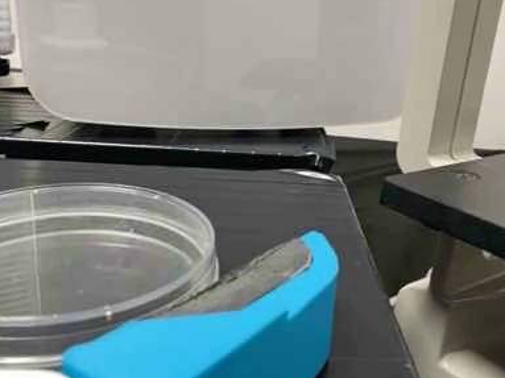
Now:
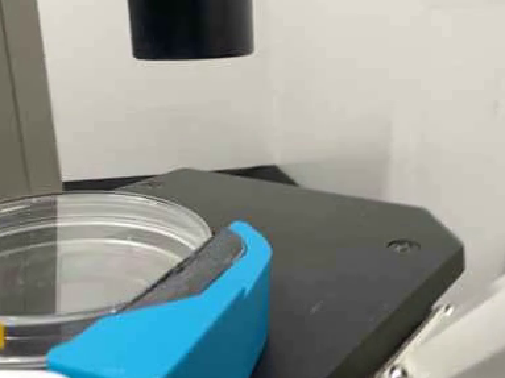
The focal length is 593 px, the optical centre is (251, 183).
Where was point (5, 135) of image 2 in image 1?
[450, 90]
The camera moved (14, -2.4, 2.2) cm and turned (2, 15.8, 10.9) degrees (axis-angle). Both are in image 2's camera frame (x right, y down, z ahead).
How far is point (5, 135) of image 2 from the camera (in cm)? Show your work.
In image 1: (450, 90)
Lens distortion: small
Without the rotation = (450, 90) rotated by (-2, -15.8, -10.9) degrees = (262, 96)
Shift in x = 262 − 5 = 257 px
Pixels from centre = 262 − 251 = 11 px
Depth = (focal length × move right − pixels from centre × move ahead) ÷ shift = (593 × 14 − 11 × 2.2) ÷ 257 = (8302 − 24.2) ÷ 257 = 8277.8 ÷ 257 = 32.2 cm
